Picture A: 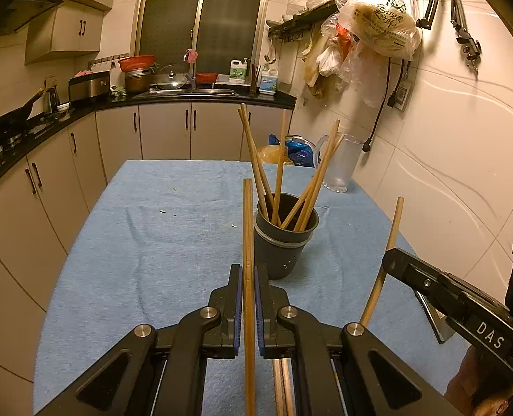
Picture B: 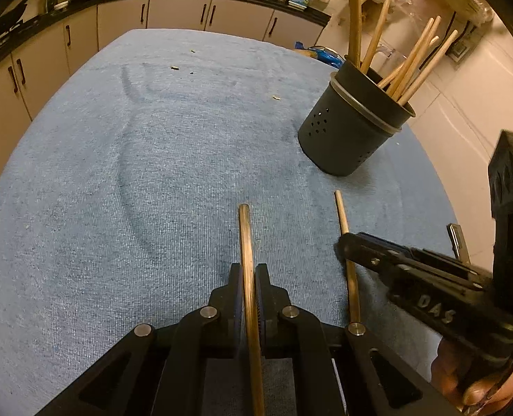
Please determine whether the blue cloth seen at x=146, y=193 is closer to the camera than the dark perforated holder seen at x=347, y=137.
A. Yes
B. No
A
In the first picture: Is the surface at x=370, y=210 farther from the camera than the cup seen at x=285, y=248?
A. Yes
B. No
A
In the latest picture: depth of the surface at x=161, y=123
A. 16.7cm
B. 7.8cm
A
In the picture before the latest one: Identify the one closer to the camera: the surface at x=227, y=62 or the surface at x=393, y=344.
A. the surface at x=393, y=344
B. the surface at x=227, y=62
A
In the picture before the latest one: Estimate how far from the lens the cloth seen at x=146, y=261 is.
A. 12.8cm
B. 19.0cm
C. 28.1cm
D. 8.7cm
C
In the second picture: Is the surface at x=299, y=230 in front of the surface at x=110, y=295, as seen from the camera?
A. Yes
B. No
B
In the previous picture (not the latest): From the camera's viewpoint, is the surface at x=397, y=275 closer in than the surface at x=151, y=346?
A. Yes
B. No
B
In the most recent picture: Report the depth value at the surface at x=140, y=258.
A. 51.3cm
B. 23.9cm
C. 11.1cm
C
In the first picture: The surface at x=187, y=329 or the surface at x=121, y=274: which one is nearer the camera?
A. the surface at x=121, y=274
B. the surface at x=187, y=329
B
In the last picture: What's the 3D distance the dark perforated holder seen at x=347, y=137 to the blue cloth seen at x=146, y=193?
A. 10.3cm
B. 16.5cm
B
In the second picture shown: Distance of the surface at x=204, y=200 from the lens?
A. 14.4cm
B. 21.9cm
A
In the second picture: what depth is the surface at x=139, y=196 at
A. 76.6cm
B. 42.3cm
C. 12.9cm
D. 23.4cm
C
